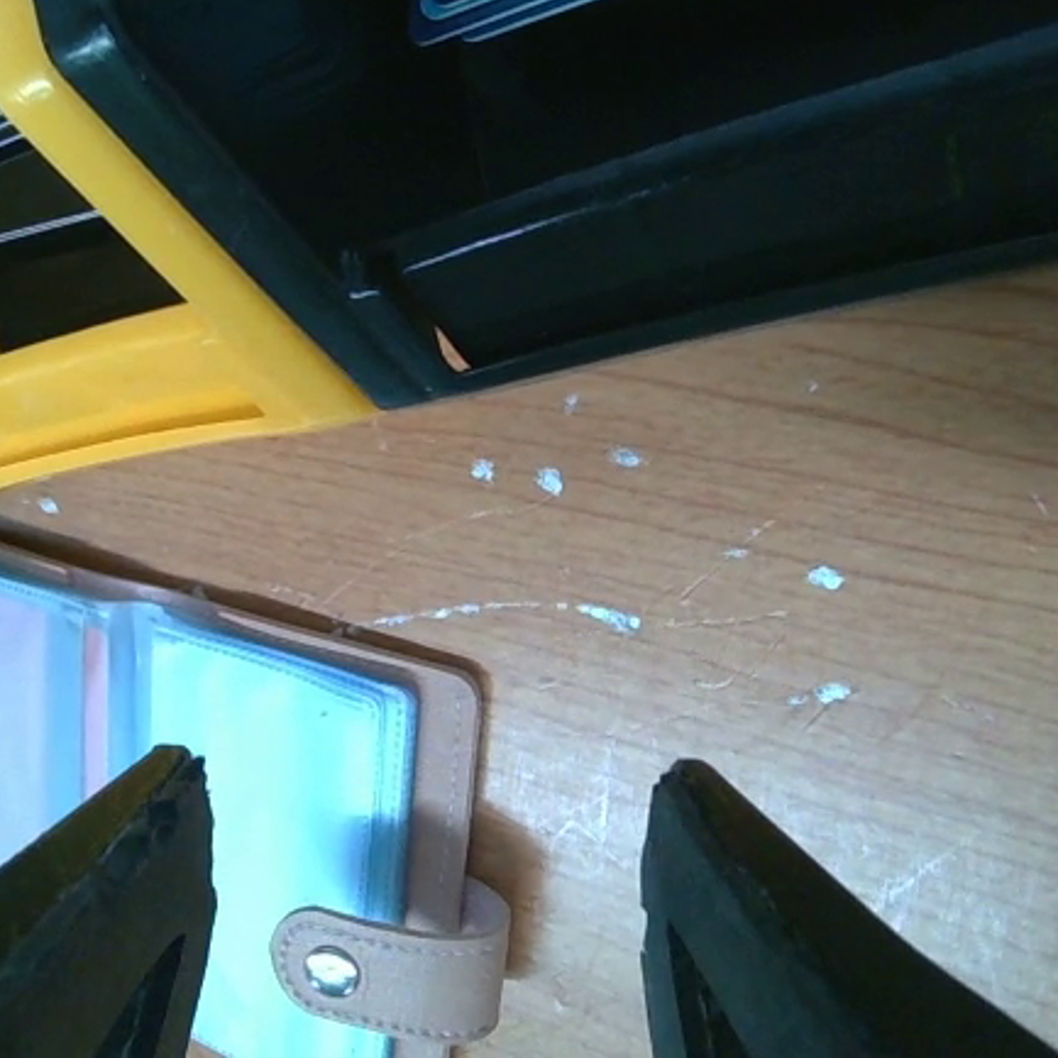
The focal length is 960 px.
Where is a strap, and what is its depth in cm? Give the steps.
Location: (401, 983)
Endpoints: (274, 961), (504, 961)
Apparent size = 504 - 274 = 230 px
Real size ~ 4.1 cm
Distance from the camera = focal length * real size / apparent size = 960 * 4.1 / 230 = 17.1 cm
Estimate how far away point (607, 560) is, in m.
0.158
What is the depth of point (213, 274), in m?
0.114
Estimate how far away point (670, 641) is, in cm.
15.4
